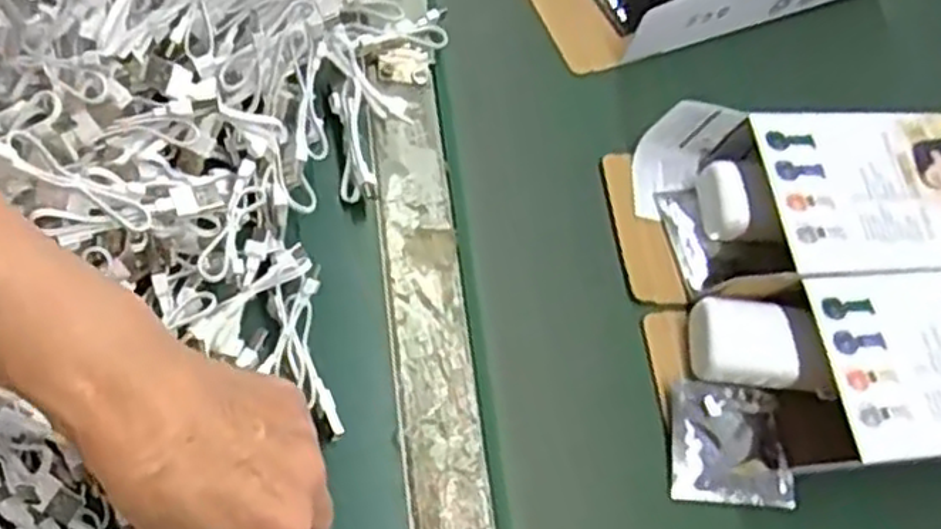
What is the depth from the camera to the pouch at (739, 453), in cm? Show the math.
Edge pixels: (729, 385), (729, 506)
True span across the line of sight ≈ 6.4 cm
Span in the image = 506 − 385 = 121 px
Focal length ≈ 850 px
Distance from the camera = focal length × true span / span in the image = 850 × 6.4 / 121 = 45.0 cm
